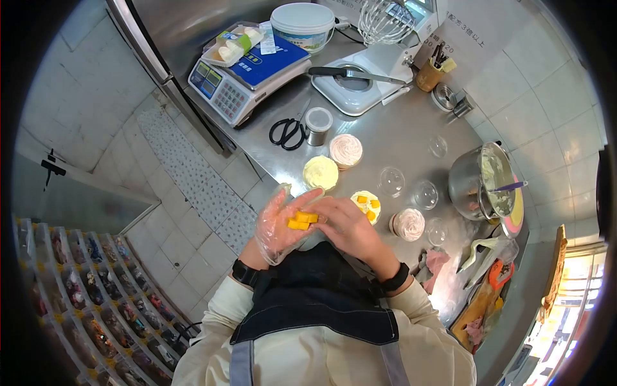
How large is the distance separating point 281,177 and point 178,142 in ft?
4.204

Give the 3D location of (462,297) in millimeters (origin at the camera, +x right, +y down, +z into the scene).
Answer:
(580, 402, 521)

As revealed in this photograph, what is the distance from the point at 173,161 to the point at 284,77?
1232mm

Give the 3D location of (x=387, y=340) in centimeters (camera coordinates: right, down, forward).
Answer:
(8.9, 17.3, 17.4)

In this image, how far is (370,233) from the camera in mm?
306

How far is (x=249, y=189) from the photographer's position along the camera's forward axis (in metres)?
1.301

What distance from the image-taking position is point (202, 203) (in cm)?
122.8

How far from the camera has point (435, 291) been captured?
519mm

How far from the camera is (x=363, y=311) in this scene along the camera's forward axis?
22.1cm

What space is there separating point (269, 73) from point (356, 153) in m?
0.322

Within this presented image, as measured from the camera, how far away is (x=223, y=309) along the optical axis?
0.970ft

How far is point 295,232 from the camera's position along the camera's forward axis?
0.366 meters

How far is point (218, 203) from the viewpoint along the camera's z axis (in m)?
1.238

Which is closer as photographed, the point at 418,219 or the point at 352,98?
the point at 418,219

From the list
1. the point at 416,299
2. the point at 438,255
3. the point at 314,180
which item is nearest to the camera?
the point at 416,299

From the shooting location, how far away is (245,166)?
1.328 metres

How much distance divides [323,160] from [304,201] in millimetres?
133

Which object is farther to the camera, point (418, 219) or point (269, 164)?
point (269, 164)

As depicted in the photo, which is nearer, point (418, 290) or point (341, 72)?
point (418, 290)

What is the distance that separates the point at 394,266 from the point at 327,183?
0.775ft

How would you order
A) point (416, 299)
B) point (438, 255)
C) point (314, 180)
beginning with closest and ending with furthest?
1. point (416, 299)
2. point (314, 180)
3. point (438, 255)

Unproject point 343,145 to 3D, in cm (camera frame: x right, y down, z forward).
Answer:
(7.6, -11.8, 47.0)

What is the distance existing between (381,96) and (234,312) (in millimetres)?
726
